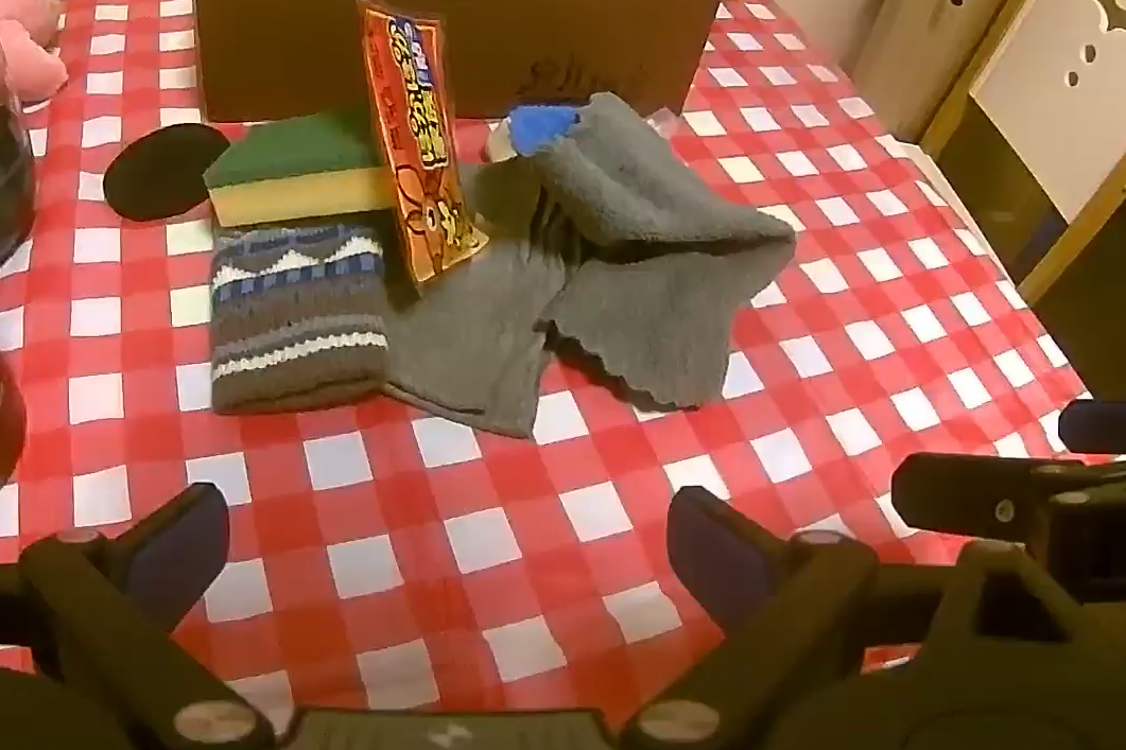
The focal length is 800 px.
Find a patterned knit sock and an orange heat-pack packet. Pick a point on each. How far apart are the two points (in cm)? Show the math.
Patterned knit sock: at (298, 319), depth ≈ 36.9 cm
Orange heat-pack packet: at (420, 136), depth ≈ 39.7 cm
Difference across the image ≈ 10.8 cm
Depth difference = 39.7 - 36.9 = 2.8 cm
Straight-line distance = √(difference across the image² + depth difference²) = √(10.8² + 2.8²) = 11.2 cm
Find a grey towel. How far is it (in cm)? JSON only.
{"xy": [641, 244], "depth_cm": 40.7}
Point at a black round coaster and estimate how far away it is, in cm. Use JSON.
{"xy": [152, 169], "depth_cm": 46.4}
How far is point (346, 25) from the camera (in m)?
0.462
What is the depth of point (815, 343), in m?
0.440
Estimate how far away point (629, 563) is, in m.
0.340
